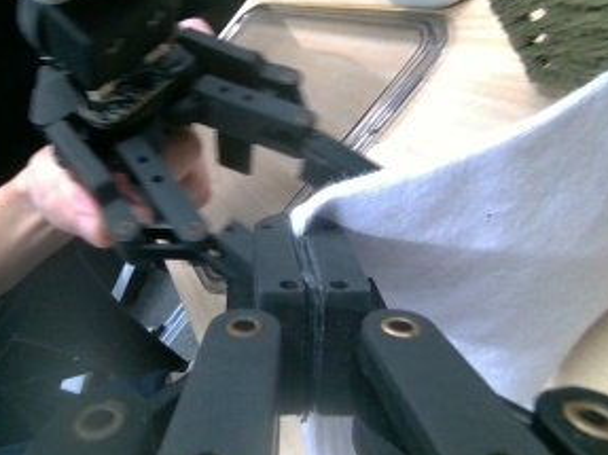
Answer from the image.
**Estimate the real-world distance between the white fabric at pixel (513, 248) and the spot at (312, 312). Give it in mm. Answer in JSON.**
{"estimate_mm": 52}

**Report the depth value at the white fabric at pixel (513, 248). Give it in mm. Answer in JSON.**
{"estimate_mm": 107}

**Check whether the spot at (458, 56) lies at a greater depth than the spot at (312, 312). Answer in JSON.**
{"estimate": true}

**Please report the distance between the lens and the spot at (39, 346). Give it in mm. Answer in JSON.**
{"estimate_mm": 441}

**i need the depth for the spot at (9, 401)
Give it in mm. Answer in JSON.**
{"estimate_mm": 455}

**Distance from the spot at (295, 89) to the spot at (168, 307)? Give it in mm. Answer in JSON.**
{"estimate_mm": 1378}

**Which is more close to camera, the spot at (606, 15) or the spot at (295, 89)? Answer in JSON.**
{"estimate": "spot at (606, 15)"}

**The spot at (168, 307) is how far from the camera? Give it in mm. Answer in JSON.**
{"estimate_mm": 1454}

